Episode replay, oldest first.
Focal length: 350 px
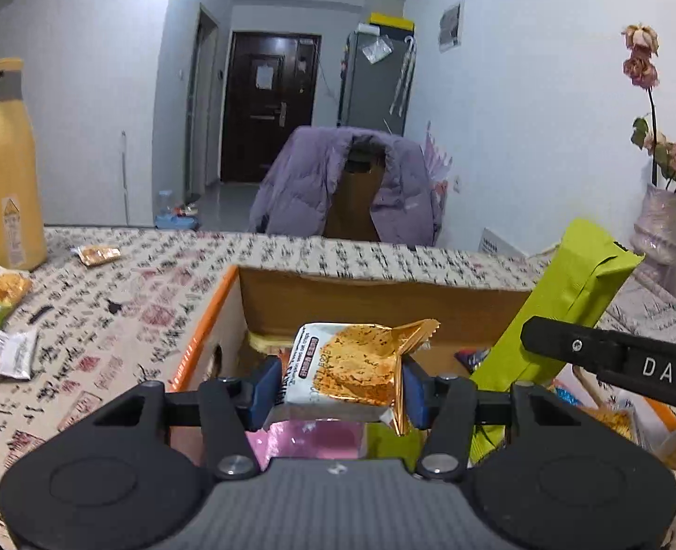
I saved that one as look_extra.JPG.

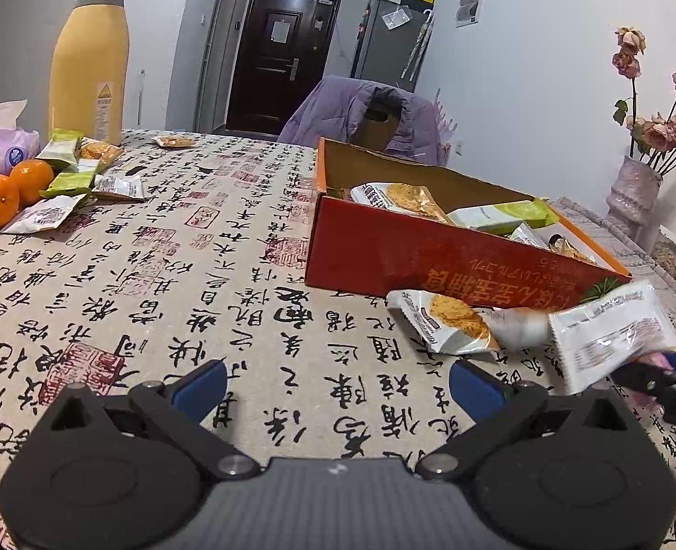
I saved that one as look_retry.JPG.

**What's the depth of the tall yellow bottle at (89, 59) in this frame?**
34.1 centimeters

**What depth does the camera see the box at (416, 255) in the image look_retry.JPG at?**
24.2 centimeters

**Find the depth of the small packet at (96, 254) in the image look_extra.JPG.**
41.2 centimeters

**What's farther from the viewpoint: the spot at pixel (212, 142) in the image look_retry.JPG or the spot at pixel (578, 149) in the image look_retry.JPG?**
the spot at pixel (578, 149) in the image look_retry.JPG

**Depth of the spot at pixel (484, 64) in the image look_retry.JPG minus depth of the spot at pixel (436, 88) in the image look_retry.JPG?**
-66.4 centimeters

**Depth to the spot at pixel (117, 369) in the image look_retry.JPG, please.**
14.9 centimeters

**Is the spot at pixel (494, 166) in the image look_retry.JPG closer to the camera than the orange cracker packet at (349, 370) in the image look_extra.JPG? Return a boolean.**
false

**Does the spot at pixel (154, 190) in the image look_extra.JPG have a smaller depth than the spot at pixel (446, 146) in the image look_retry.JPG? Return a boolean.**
false

